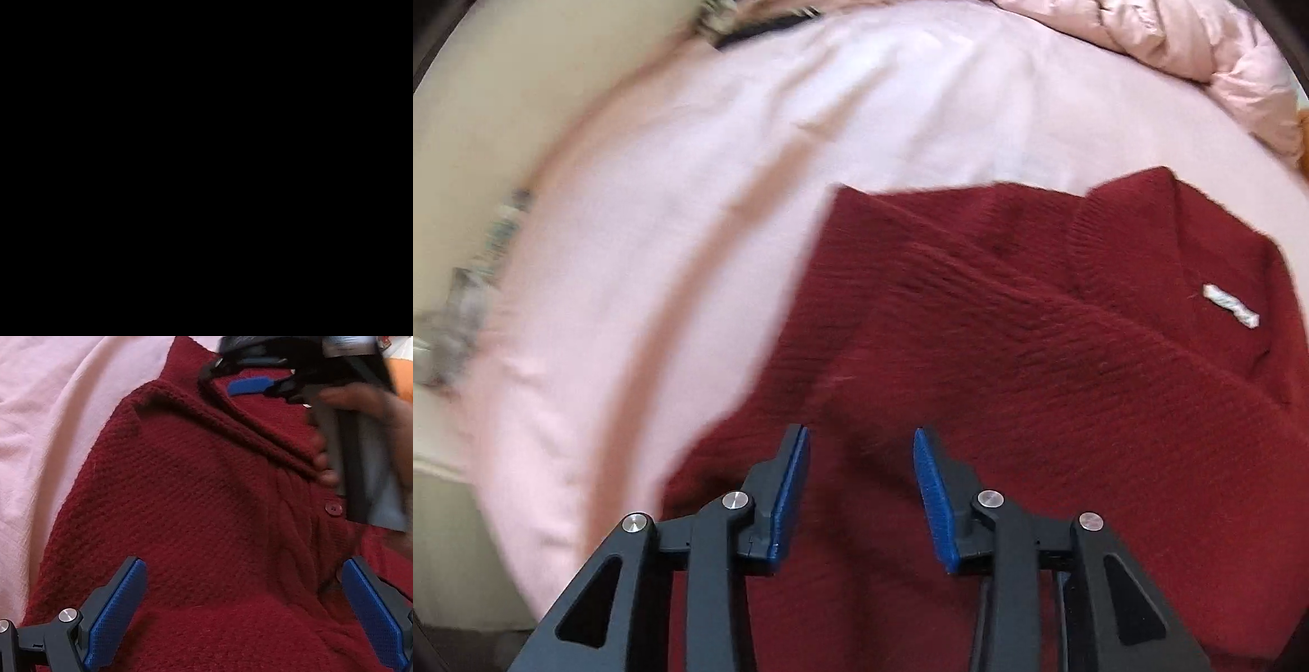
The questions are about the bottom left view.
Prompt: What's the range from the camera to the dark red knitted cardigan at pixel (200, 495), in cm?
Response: 22.6 cm.

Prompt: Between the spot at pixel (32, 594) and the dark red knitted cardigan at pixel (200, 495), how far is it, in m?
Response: 0.153 m.

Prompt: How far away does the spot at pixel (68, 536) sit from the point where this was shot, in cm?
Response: 14.5 cm.

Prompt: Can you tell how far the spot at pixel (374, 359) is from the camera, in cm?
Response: 12.3 cm.

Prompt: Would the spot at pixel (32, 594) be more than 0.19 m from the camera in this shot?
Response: Nope.

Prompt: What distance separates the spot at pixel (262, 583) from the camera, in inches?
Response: 8.1 in.

